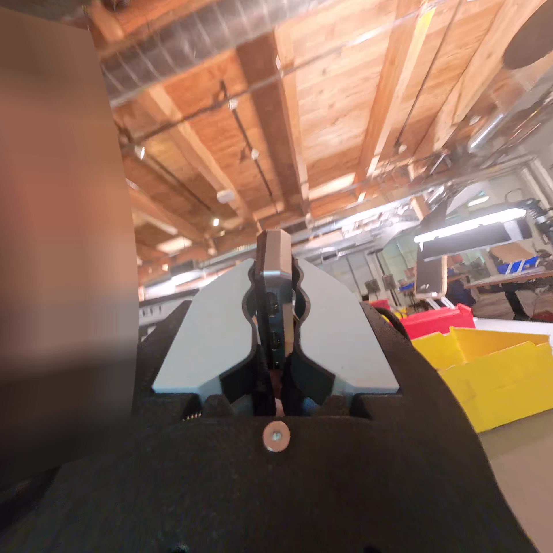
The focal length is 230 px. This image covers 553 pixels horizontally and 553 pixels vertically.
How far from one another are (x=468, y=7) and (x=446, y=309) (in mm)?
3501

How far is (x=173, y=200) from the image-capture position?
13.143 ft

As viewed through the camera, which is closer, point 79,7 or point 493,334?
point 493,334

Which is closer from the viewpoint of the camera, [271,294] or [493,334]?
[271,294]

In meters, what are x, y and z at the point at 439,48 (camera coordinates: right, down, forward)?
(1.922, -2.689, 2.733)

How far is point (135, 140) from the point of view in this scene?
2.683 metres

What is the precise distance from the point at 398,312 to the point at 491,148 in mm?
4619

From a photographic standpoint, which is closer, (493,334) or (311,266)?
(311,266)

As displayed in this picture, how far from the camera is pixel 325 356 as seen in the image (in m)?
0.072

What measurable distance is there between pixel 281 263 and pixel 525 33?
1.913 m

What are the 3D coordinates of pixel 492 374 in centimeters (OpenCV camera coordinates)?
(32.1, 14.5, 34.5)

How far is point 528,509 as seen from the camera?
226 millimetres

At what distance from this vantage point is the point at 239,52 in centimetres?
217.3

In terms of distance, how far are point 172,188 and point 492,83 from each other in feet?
15.556

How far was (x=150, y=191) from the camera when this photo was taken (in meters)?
3.627

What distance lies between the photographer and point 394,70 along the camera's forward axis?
257.1cm

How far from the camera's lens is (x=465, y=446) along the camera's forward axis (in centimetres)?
5.2
